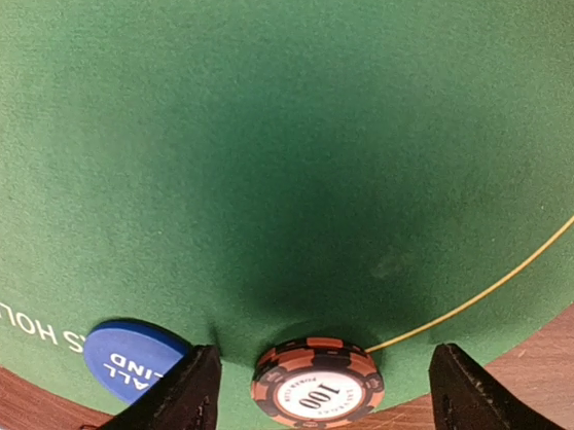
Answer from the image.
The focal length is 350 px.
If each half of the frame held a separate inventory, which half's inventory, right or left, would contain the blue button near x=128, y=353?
Left

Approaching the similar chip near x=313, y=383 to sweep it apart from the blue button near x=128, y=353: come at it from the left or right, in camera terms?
Left

